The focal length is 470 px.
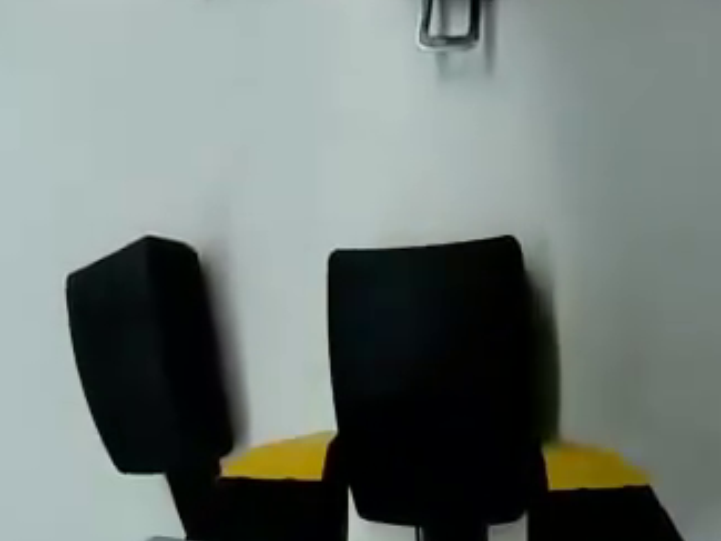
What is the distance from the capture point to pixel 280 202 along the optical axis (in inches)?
6.43

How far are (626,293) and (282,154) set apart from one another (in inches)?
4.97

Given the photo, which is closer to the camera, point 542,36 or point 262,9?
point 542,36

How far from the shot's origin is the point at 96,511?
170 mm

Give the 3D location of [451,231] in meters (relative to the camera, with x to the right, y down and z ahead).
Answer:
(0.028, -0.012, 0.143)

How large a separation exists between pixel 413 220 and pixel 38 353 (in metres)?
0.196

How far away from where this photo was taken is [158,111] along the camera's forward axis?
194 millimetres

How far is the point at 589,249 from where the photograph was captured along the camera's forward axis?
129 mm

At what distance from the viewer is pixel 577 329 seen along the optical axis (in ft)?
0.414

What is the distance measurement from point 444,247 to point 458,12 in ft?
0.343

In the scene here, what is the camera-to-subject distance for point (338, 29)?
0.172 meters

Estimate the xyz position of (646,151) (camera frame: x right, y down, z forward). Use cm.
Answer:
(9.1, -3.7, 12.7)

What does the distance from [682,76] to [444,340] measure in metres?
0.126

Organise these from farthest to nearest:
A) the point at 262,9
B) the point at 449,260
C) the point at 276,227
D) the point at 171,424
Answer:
the point at 262,9 > the point at 276,227 > the point at 171,424 > the point at 449,260

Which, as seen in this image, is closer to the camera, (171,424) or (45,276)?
(171,424)

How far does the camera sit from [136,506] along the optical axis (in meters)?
0.163

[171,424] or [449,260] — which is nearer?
[449,260]

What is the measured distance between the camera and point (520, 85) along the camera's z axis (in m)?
0.144

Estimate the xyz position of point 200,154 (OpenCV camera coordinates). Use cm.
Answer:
(-6.6, -4.5, 18.0)

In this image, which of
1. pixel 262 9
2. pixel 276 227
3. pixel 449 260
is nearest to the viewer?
pixel 449 260

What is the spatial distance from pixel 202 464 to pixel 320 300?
0.069 meters

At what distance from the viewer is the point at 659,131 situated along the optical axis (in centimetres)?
12.6

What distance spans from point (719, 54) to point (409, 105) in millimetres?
121
